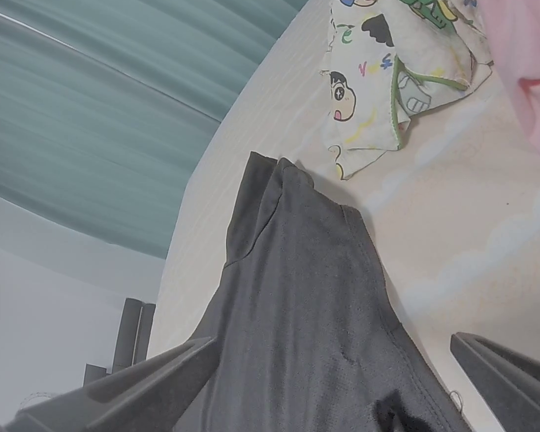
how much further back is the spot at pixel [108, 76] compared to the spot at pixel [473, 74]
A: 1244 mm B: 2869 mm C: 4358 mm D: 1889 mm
A
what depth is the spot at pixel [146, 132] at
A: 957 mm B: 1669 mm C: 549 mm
B
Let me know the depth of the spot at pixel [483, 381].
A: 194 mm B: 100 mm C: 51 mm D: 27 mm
C
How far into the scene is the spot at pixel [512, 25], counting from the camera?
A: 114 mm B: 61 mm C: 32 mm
B
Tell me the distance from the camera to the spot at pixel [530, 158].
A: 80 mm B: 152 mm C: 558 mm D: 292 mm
A
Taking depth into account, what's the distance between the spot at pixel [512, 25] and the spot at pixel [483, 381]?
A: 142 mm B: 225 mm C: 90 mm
A
